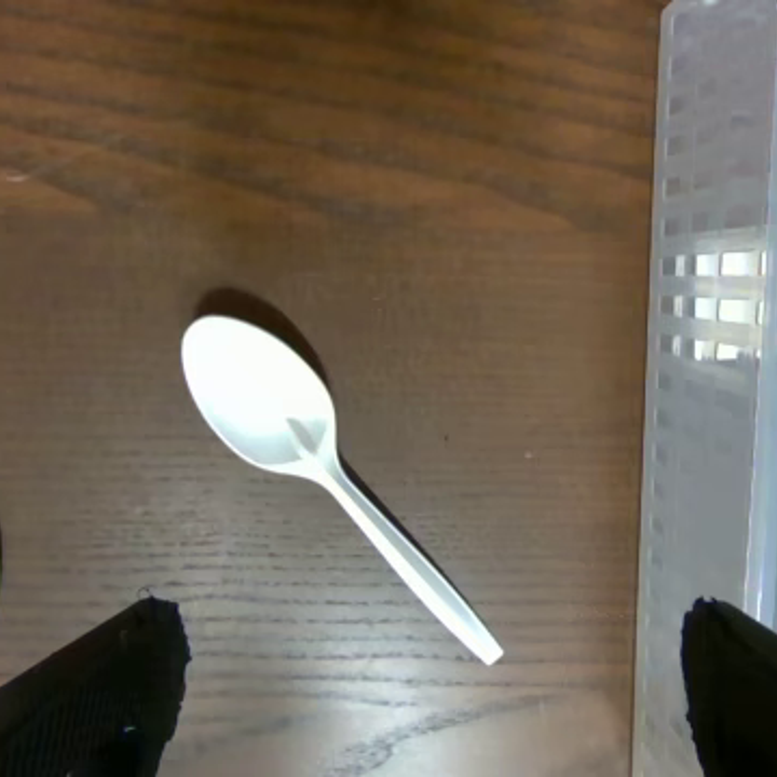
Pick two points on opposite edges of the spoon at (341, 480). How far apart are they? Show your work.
True span ≈ 15.0 cm
Edges: (189, 328), (476, 614)
Span in pixels = sqrt((476 - 189)^2 + (614 - 328)^2) = 405 px
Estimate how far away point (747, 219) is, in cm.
19.5
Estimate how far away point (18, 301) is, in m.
0.23
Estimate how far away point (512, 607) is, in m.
0.27
